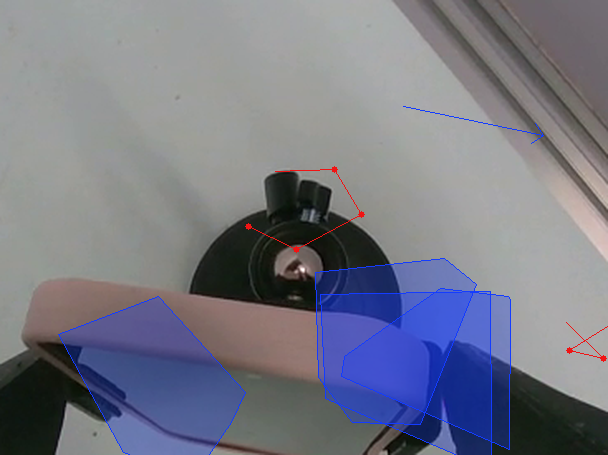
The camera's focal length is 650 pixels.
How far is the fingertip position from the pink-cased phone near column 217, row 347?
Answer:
3.8 cm, roughly.
